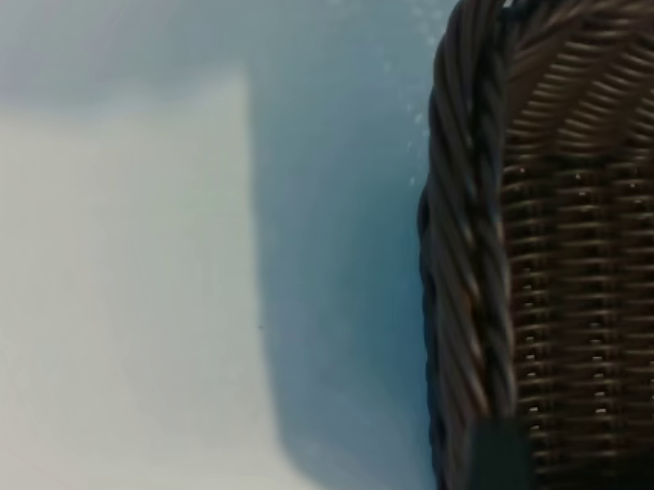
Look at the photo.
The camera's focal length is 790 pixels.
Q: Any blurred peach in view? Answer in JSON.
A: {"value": false}
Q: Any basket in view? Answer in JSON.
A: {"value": true}
